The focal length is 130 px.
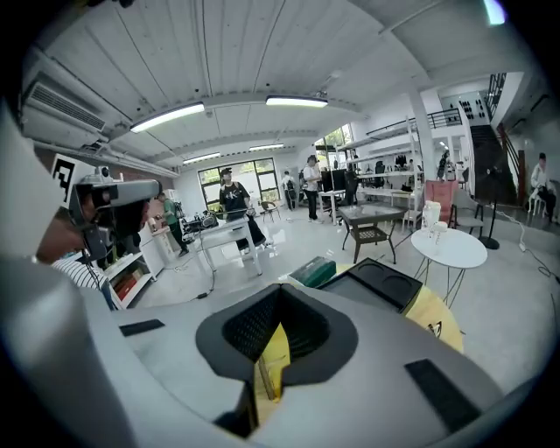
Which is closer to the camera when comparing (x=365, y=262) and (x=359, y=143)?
(x=365, y=262)

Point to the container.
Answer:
(275, 358)

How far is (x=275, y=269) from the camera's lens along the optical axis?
1.888 metres

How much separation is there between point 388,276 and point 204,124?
3.950 meters

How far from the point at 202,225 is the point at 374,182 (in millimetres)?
4840

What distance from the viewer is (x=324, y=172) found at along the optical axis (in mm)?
2759

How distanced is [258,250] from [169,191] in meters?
4.123

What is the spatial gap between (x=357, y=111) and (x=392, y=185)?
2522 mm

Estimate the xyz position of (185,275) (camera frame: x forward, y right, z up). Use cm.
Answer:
(202.0, -172.7, -100.5)

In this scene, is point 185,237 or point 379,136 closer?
point 185,237

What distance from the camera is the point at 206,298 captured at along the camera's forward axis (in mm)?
1415

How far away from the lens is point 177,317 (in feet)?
3.523

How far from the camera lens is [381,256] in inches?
61.30

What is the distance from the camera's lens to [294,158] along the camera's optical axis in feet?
17.936

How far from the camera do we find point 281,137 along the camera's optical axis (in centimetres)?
408.9

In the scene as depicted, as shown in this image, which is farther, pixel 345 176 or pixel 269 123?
pixel 269 123

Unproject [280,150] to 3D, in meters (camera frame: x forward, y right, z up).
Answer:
(5.328, -0.009, 3.025)

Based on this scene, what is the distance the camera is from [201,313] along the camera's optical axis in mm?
1158
